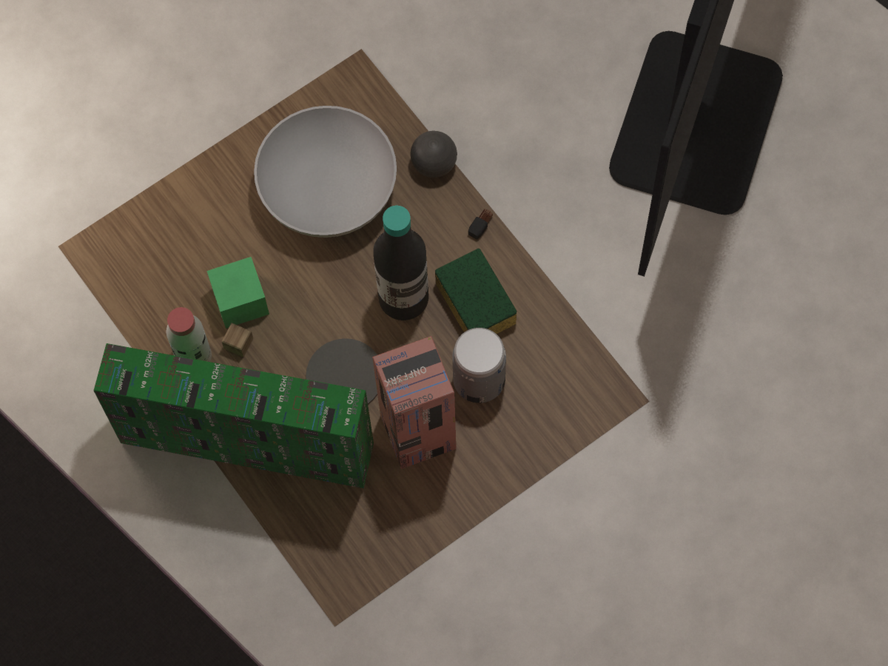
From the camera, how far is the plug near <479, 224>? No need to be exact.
roughly 253 centimeters
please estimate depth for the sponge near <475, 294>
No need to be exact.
roughly 247 centimeters
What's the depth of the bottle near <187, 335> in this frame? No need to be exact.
roughly 239 centimeters
